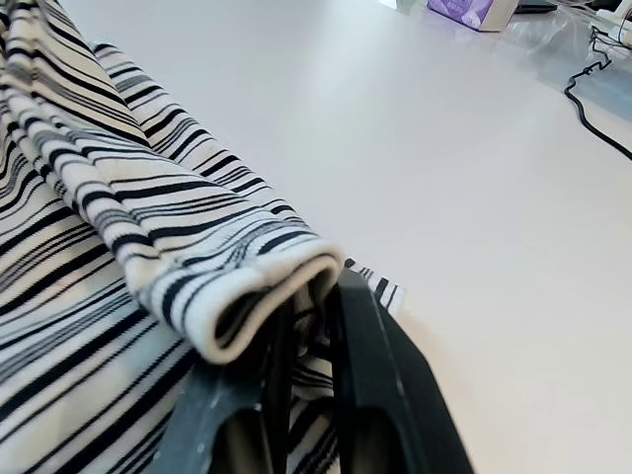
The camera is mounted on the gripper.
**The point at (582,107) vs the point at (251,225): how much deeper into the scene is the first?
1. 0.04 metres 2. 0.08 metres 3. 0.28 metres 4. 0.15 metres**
3. 0.28 metres

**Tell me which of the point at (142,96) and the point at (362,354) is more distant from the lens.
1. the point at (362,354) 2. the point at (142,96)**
2. the point at (142,96)

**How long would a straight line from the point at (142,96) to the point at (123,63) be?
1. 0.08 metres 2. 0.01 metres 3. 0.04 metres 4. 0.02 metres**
3. 0.04 metres

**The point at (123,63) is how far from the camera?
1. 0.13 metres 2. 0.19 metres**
2. 0.19 metres

